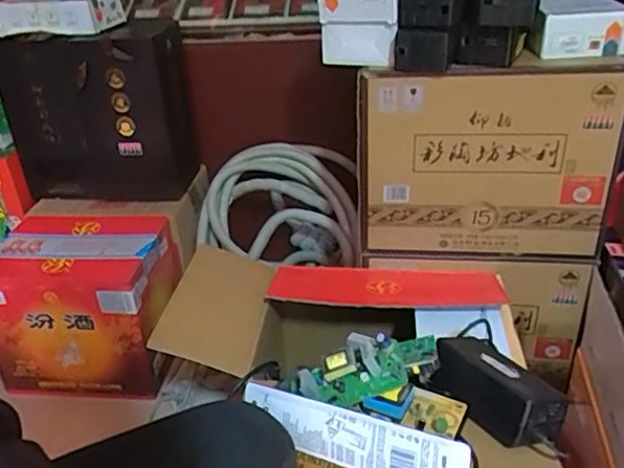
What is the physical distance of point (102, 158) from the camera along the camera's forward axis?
1219mm

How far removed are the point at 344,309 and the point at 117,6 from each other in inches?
30.31

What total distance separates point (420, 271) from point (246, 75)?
1.938ft

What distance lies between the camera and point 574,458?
2.944 ft

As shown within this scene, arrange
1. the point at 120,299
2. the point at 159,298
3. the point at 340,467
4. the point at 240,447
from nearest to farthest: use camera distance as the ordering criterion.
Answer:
the point at 240,447
the point at 340,467
the point at 120,299
the point at 159,298

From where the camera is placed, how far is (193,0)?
1.25 metres

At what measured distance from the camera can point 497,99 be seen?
847 mm

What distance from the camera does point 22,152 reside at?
1.24 meters

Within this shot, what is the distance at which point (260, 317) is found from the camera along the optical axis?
91.6 cm

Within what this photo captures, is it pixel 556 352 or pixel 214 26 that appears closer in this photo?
pixel 556 352

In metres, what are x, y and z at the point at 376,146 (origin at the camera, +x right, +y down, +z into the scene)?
(0.100, -0.137, 0.917)

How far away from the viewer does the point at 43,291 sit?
1.05 m

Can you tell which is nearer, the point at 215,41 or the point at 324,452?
the point at 324,452

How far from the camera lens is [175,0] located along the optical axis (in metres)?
1.26

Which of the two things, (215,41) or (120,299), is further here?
(215,41)

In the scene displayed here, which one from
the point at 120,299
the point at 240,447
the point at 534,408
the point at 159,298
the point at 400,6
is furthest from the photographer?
the point at 159,298

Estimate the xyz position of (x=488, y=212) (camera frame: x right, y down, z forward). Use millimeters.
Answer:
(282, -36, 955)

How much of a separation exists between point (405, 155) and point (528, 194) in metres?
0.20

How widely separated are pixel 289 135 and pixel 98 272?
20.28 inches

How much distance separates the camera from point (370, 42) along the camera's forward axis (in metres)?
0.84

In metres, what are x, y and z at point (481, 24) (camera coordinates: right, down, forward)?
(0.235, -0.291, 0.822)

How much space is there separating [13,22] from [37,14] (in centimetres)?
5.6

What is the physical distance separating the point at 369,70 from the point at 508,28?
195 mm
